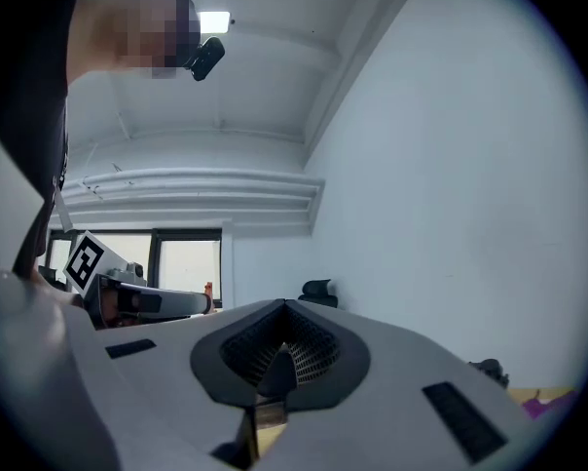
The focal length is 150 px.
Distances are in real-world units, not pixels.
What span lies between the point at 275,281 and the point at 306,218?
2.837ft

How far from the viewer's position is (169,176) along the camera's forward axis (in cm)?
98.0

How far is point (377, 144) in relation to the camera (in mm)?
821

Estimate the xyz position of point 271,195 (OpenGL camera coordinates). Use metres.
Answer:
(-0.272, 0.478, -1.701)

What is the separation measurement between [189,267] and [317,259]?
1.55 meters

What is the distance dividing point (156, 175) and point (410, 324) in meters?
2.13

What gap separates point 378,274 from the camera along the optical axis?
89.7cm

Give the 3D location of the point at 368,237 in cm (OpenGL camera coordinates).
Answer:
(52.4, -1.6, -97.8)

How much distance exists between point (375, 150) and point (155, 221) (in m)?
2.24

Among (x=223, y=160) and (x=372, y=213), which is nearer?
(x=372, y=213)

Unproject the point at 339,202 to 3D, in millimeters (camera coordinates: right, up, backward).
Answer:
(407, 295, -1271)

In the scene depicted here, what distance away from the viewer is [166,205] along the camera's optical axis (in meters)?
1.34

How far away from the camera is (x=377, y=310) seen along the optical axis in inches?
34.71

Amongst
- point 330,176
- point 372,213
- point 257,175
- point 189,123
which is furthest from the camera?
point 189,123

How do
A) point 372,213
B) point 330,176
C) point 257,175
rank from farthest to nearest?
point 330,176
point 257,175
point 372,213

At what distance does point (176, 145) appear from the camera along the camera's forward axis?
1433 millimetres

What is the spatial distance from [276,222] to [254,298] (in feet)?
2.91

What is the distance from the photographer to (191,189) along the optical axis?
1.22 metres

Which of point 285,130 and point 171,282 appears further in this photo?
point 285,130

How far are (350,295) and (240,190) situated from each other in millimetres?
1415

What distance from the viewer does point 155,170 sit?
0.90m

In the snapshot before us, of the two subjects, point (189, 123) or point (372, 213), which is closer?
point (372, 213)

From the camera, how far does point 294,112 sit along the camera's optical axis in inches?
70.48
